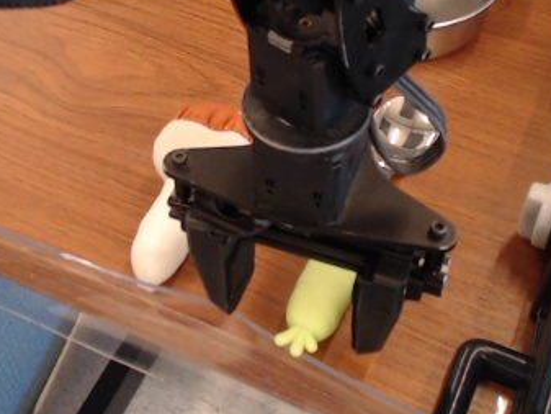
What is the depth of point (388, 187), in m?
0.337
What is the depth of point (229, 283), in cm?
36.8
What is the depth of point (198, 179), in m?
0.343
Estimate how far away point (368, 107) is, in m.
0.288
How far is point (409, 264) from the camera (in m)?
0.330
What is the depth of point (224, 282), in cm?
36.4
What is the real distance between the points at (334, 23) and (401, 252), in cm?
9.3
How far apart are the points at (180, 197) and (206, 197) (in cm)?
1.2
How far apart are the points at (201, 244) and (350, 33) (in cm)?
12.4
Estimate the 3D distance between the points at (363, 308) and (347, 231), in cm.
3.4
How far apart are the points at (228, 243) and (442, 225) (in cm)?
7.5
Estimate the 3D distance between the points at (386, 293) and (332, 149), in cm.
6.6
